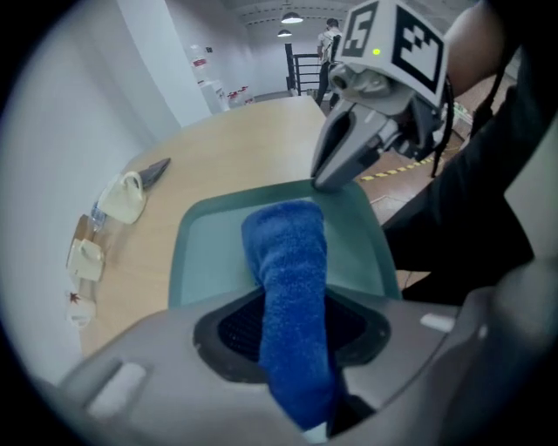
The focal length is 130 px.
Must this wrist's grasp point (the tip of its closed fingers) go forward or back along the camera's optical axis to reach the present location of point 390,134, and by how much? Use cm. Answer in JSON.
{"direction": "back", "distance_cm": 2.8}

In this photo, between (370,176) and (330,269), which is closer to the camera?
(330,269)

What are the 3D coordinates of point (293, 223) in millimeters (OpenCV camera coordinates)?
(8, 2, 97)

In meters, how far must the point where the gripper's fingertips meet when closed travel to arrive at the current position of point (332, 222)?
0.074

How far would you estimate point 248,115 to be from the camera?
1.015ft

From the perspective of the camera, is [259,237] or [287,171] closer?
[259,237]

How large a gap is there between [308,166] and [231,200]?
0.118 metres

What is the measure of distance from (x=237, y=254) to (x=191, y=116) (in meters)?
1.098

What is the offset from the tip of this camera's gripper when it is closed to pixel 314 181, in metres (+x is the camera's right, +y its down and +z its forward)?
(0.029, -0.100, 0.039)

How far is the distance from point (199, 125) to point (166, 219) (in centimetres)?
39.1

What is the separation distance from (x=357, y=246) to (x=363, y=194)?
6.3cm

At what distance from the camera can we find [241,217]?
155 mm

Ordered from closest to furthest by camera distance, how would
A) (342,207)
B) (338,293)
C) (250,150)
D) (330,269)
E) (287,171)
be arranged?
(338,293) < (330,269) < (342,207) < (287,171) < (250,150)

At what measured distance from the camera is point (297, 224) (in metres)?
0.097

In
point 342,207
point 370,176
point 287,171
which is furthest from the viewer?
point 370,176

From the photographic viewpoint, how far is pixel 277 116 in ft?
0.915

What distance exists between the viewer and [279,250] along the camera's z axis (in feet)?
0.285

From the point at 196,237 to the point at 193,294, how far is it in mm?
70

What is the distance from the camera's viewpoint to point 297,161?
0.621ft

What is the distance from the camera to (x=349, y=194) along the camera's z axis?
0.150m

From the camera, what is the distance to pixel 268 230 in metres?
0.097

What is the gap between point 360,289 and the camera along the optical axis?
0.103 m

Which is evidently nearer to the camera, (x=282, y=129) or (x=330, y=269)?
(x=330, y=269)

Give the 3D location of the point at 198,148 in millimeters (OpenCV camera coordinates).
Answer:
(-208, -178, 264)

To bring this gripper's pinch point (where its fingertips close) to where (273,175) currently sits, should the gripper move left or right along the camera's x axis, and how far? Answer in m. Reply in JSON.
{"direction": "left", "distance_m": 0.022}

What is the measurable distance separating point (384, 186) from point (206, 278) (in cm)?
134.6

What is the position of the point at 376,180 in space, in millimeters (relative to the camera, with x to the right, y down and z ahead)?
(836, -361, 1008)
